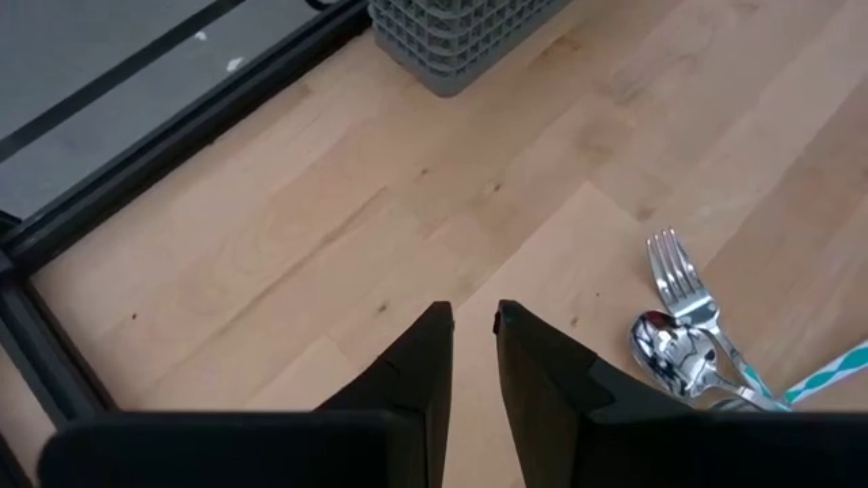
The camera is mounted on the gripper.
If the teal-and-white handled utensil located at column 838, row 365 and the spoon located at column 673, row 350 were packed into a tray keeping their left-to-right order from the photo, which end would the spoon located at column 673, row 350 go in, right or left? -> left
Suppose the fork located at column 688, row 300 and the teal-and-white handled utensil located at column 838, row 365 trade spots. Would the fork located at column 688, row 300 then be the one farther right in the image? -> yes
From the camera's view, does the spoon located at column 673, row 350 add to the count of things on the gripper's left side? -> no
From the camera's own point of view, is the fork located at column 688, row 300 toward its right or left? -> right
